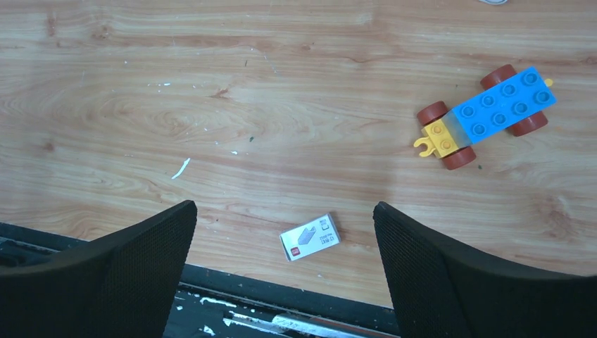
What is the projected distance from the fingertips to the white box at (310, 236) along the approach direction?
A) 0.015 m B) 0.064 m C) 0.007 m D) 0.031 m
B
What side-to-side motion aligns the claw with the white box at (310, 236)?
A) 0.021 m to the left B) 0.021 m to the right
B
